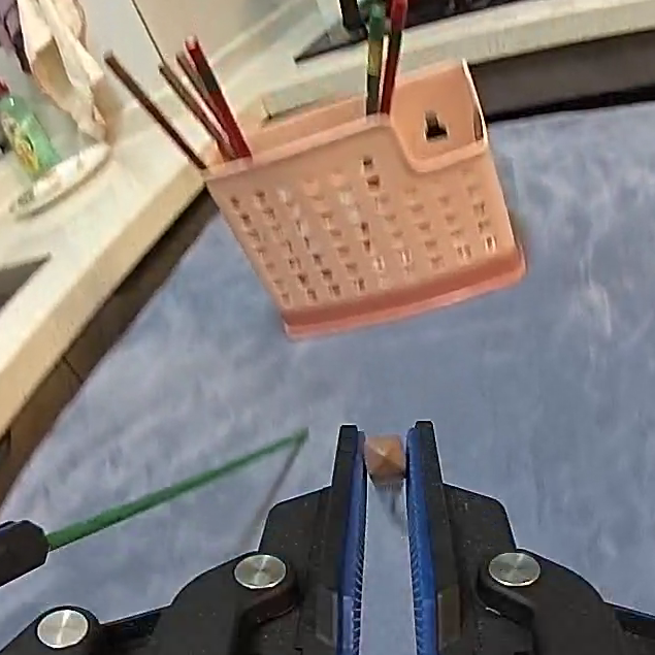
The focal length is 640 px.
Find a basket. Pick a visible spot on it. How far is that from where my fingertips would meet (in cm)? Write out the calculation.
Where the fingertips would meet: at (394, 465), depth ≈ 12.9 cm
Basket: at (359, 217), depth ≈ 41.3 cm
Forward = object depth - fingertip depth = 41.3 - 12.9 = 28.4 cm
Right of the fingertips ≈ -2.0 cm
Down from the fingertips ≈ -8.3 cm
Distance = √(forward² + right² + down²) = √(28.4² + (-2.0)² + (-8.3)²) = 29.7 cm
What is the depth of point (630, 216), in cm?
45.4
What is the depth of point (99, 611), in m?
0.325
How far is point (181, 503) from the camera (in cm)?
37.8
